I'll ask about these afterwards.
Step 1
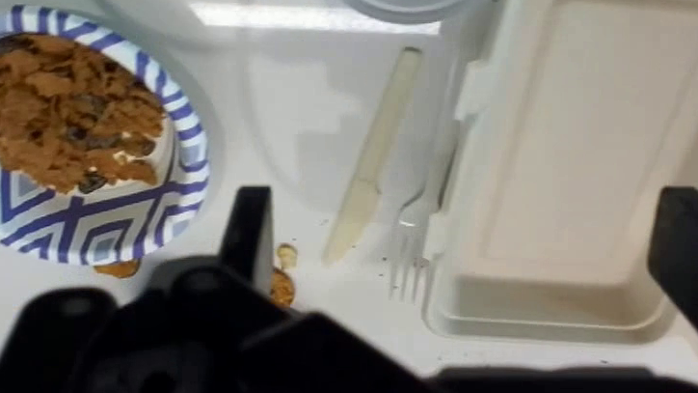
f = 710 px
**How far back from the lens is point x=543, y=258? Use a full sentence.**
Point x=543, y=258 sits 41.3 centimetres from the camera.

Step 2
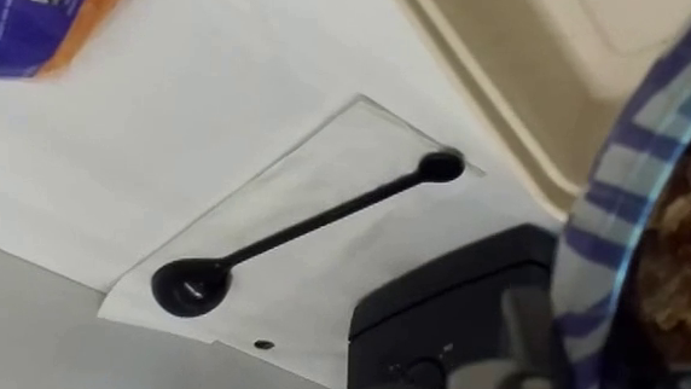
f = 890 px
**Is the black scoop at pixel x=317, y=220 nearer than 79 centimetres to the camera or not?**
Yes.

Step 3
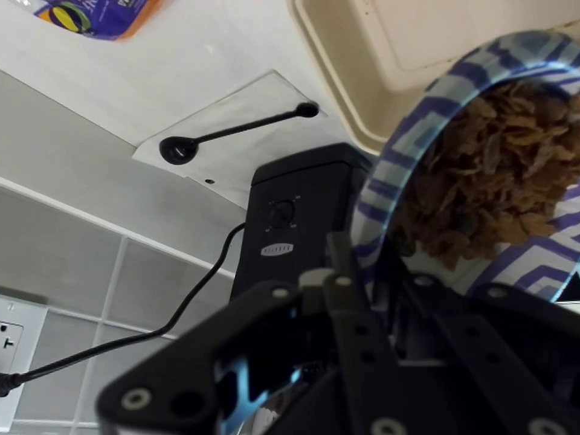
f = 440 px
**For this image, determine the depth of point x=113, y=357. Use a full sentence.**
The scene depth at point x=113, y=357 is 47.3 centimetres.

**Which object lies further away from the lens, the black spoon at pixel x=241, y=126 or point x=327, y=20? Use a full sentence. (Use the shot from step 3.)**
Given the black spoon at pixel x=241, y=126 and point x=327, y=20, the farther one from the lens is the black spoon at pixel x=241, y=126.

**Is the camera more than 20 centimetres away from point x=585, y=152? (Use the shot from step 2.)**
Yes.

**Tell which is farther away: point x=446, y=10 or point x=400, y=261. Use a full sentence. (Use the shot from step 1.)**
Between point x=446, y=10 and point x=400, y=261, the one lying at greater depth is point x=400, y=261.

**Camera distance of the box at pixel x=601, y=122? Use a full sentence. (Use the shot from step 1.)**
The camera sees the box at pixel x=601, y=122 at a depth of 35.6 centimetres.

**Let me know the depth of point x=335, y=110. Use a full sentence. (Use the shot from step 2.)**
The camera sees point x=335, y=110 at a depth of 38.6 centimetres.

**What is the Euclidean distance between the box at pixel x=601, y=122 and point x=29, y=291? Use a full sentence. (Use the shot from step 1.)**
The Euclidean distance from the box at pixel x=601, y=122 to point x=29, y=291 measures 35.9 centimetres.

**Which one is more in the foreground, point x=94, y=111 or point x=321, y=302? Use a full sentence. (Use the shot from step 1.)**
Measured from the camera, the closer of point x=94, y=111 and point x=321, y=302 is point x=94, y=111.

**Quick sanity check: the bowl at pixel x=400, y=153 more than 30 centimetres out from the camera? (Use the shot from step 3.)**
No.

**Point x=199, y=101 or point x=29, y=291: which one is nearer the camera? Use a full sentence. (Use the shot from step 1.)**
Of point x=199, y=101 and point x=29, y=291, the one in front from the camera's view is point x=199, y=101.

